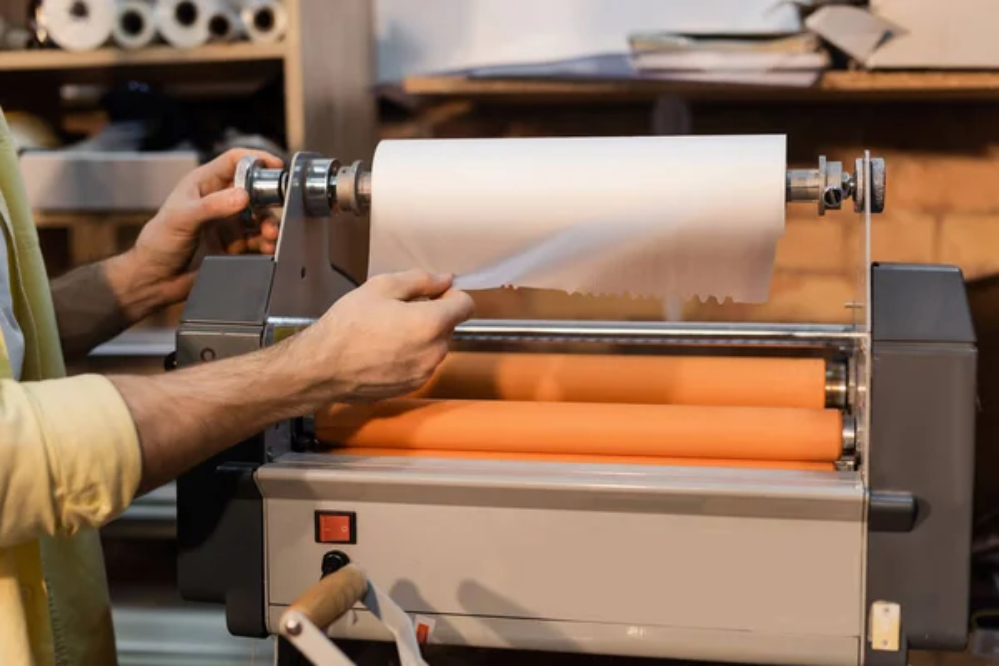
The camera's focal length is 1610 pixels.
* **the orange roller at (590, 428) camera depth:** 4 ft
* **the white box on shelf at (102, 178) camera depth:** 6 ft
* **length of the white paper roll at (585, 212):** 1 ft
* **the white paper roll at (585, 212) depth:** 4 ft
